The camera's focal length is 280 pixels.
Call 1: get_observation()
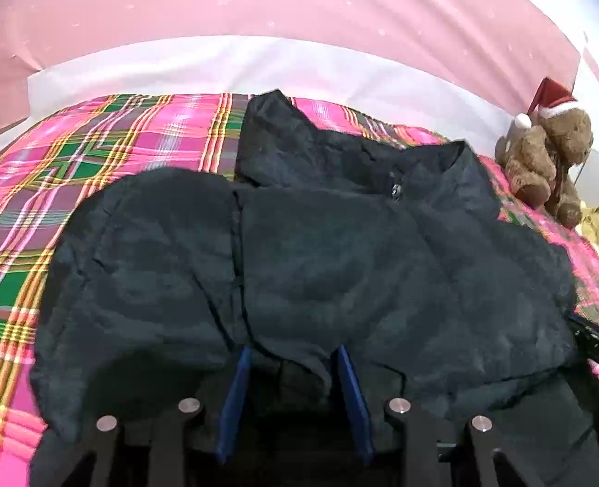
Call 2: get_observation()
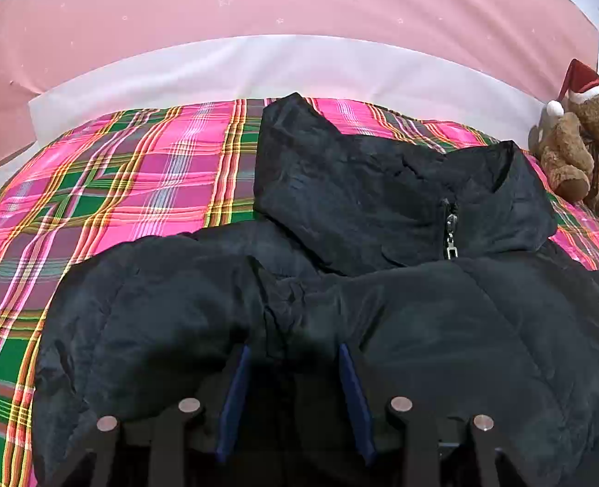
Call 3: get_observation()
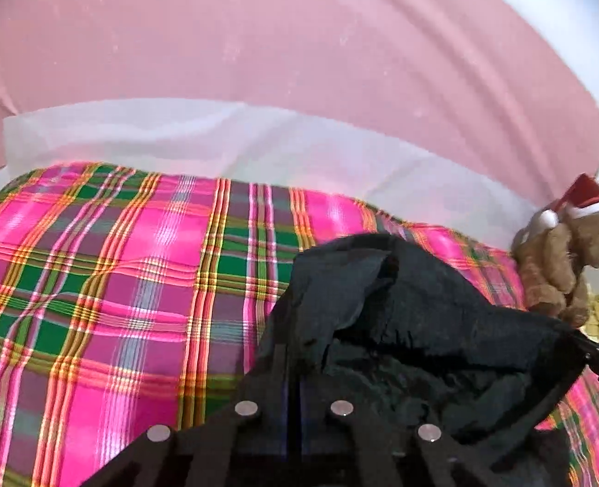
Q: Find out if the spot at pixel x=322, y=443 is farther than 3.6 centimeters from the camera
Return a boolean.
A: True
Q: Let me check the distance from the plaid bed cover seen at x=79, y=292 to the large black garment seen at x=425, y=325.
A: Approximately 35.1 centimeters
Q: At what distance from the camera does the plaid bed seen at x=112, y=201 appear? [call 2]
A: Approximately 26.5 centimeters
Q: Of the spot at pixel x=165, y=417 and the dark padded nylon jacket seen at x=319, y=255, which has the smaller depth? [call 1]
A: The spot at pixel x=165, y=417
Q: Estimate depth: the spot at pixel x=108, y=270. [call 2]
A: Approximately 11.5 centimeters
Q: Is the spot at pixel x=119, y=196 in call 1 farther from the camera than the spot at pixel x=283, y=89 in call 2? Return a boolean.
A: False
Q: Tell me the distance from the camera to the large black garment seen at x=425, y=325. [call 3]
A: Approximately 20.5 centimeters
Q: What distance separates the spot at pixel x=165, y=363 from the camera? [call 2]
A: Approximately 9.6 centimeters
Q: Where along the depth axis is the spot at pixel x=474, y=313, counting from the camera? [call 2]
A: Approximately 12.5 centimeters
